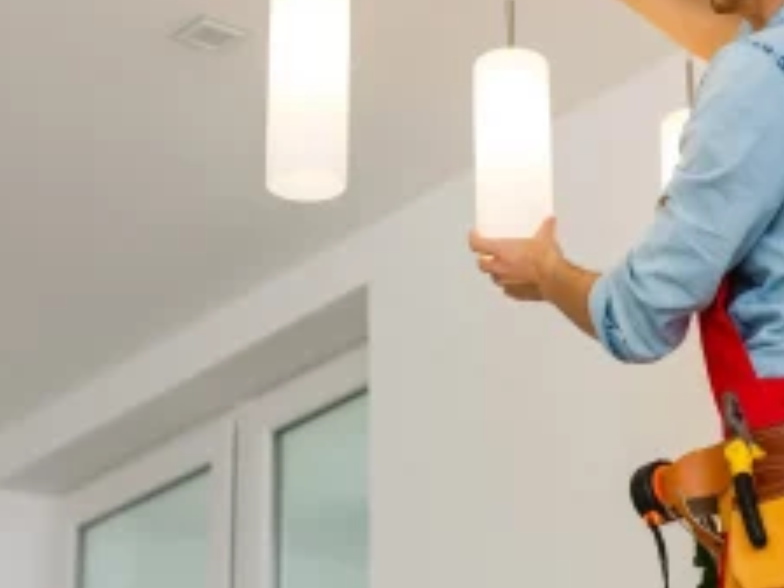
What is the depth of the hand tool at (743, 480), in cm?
149.6
